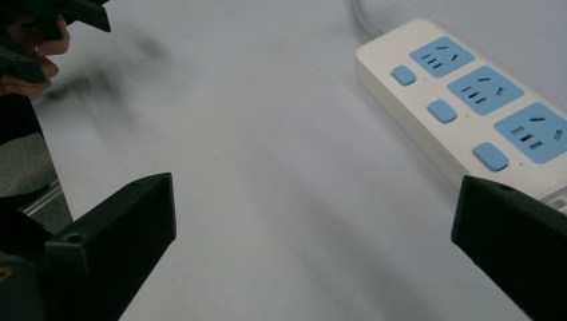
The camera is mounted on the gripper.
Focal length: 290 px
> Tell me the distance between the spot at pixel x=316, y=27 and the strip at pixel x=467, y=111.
190 millimetres
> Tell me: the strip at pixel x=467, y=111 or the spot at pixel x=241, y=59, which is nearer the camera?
the strip at pixel x=467, y=111
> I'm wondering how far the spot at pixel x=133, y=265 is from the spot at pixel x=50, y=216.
1337 millimetres
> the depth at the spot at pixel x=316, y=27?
316 millimetres
